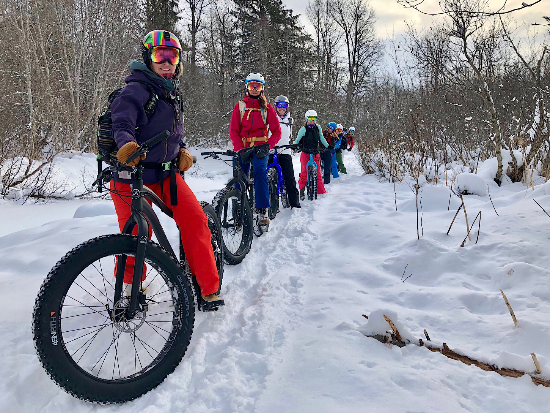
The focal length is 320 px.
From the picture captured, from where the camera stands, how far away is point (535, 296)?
210cm

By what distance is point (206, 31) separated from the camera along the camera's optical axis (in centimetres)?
2636

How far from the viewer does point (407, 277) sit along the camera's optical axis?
2691 millimetres

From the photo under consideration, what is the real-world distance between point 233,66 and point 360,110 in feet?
55.5

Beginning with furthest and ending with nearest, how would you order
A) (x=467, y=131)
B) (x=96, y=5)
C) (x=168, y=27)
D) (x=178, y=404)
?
(x=168, y=27)
(x=96, y=5)
(x=467, y=131)
(x=178, y=404)

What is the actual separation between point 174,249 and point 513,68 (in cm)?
766

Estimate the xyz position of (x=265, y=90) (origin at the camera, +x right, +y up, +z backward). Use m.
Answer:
(-0.55, 6.86, -19.03)

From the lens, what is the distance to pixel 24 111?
803cm

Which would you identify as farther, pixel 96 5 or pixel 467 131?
pixel 96 5

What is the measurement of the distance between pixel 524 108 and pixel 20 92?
35.8ft

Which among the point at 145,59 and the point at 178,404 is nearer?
the point at 178,404

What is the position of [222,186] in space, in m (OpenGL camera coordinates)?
(-1.54, 0.59, -9.38)

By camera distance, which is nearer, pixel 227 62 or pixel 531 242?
pixel 531 242

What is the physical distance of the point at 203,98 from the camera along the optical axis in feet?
64.4

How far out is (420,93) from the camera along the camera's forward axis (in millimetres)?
7867

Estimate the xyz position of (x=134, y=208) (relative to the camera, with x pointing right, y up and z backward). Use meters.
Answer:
(-0.77, -0.01, -1.74)

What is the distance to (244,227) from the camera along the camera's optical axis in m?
3.61

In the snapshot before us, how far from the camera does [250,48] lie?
21469mm

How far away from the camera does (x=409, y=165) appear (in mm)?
6594

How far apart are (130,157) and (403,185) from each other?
22.3 feet

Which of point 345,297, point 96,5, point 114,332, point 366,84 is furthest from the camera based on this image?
point 366,84

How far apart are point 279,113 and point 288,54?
16.5 metres

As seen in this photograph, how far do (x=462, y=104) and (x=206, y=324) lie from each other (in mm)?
8798
